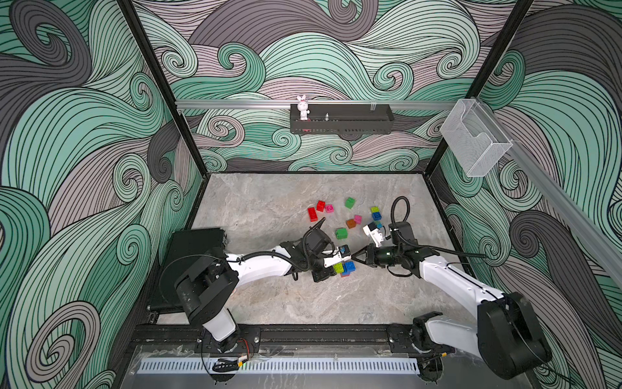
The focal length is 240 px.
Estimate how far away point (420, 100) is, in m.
0.971
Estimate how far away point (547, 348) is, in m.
0.409
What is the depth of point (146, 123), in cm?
84.0
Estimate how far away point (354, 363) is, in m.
0.712
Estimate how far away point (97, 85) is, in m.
0.637
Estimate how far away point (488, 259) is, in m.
0.875
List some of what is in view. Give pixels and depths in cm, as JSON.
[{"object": "white slotted cable duct", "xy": [147, 365], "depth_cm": 71.1}, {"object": "white rabbit figurine", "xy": [302, 104], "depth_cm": 90.6}]
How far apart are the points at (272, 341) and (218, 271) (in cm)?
41.6
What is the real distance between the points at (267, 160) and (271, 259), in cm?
75.6
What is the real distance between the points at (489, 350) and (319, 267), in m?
0.427
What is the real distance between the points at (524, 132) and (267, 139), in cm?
95.0
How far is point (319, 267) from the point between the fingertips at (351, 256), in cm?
14.9
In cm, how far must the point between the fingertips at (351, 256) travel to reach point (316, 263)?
16.2
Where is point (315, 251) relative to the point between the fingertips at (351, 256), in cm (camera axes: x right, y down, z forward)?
-13.2, -5.6, -14.0
